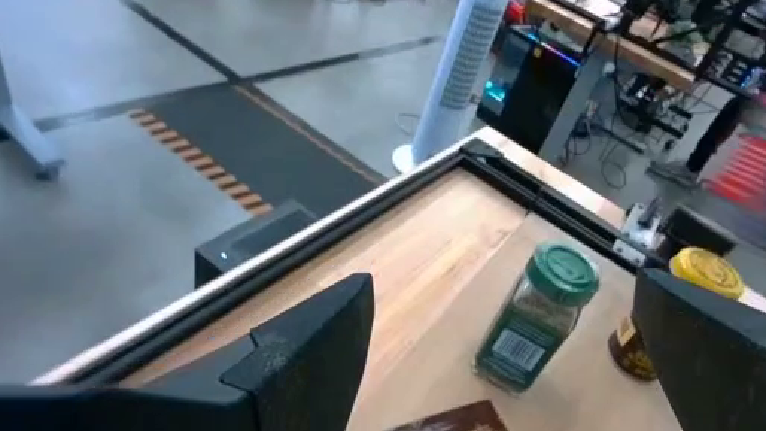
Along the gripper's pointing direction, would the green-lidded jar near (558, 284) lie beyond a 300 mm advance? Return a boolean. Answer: false
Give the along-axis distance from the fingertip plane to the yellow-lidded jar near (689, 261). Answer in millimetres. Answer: 215 mm
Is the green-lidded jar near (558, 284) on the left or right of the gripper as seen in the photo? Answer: right
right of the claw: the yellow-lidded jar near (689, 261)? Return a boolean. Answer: true
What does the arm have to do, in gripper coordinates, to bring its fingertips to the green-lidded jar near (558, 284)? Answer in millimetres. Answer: right 48 mm, down 81 mm and forward 150 mm
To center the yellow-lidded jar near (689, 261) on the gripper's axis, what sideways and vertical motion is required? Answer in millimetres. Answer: right 156 mm and down 99 mm
